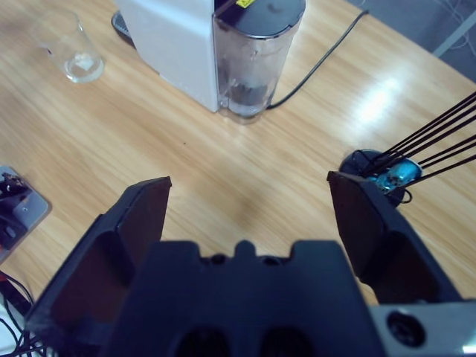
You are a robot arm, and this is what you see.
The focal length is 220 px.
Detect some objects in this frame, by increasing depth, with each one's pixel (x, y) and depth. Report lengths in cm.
1. white coffee machine: [229, 56]; 25.8 cm
2. clear glass cup: [61, 32]; 40.7 cm

